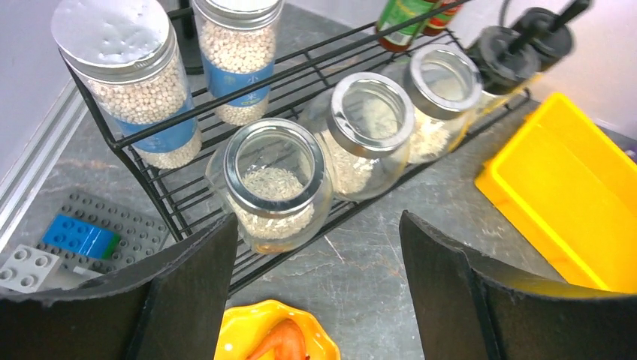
To have a horizontal scan of the image reach the chrome-rimmed grain jar at <116, 39> before the metal-rimmed jar at <266, 172>, should it begin at the left or right edge?
Options: left | right
left
If the items were numbered upward starting from the bottom of the picture, which of the metal-rimmed jar at <266, 172> or the chrome-rimmed grain jar at <116, 39> gets the larger number?
Options: the metal-rimmed jar | the chrome-rimmed grain jar
the chrome-rimmed grain jar
To widen the gap between the chrome-rimmed grain jar at <116, 39> and the metal-rimmed jar at <266, 172>, which way in the picture should the chrome-rimmed grain jar at <116, 39> be slid, right or left?
Options: left | right
left
